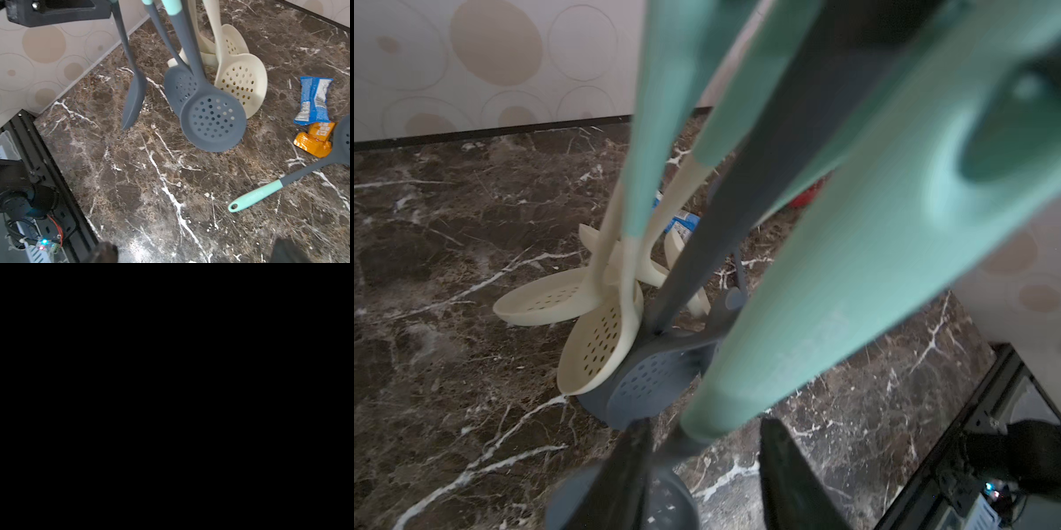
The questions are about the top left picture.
* **the orange snack packet at pixel (313, 139) sideways distance from gripper:** Right by 8.9 in.
* **the blue snack packet at pixel (312, 100) sideways distance from gripper:** Right by 9.2 in.
* **the blue snack packet at pixel (312, 100) offset from the gripper tips along pointing direction:** 13.9 in.
